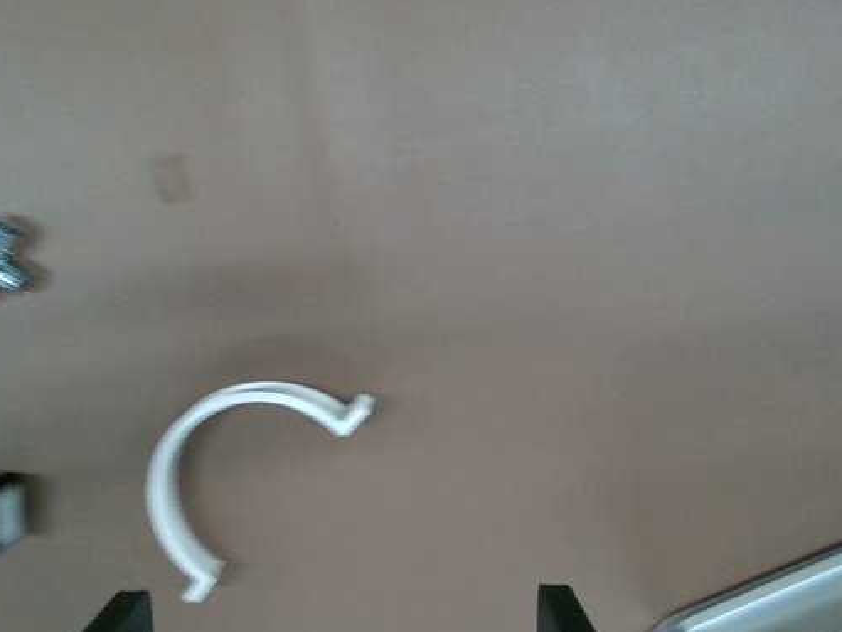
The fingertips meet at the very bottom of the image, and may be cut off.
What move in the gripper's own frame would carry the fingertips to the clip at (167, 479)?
It's 6 in left, 2 in down and 11 in forward in the gripper's frame.

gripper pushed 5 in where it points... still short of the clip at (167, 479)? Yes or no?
Yes.

